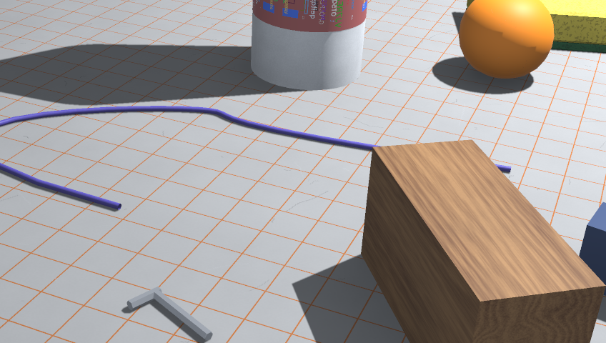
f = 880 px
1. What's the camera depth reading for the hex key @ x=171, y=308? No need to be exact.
~36 centimetres
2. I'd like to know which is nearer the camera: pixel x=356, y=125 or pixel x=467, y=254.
pixel x=467, y=254
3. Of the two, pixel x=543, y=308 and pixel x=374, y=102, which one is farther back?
pixel x=374, y=102
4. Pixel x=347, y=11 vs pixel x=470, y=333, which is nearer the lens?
pixel x=470, y=333
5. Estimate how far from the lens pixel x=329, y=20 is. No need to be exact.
~55 centimetres
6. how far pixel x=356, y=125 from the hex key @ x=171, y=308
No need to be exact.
~21 centimetres
